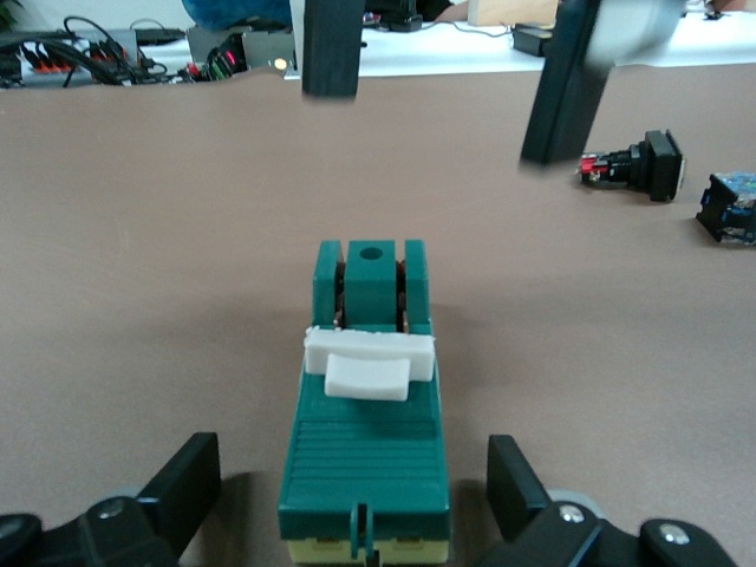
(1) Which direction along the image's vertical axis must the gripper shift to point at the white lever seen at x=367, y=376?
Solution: up
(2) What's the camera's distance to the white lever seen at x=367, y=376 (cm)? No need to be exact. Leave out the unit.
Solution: 13
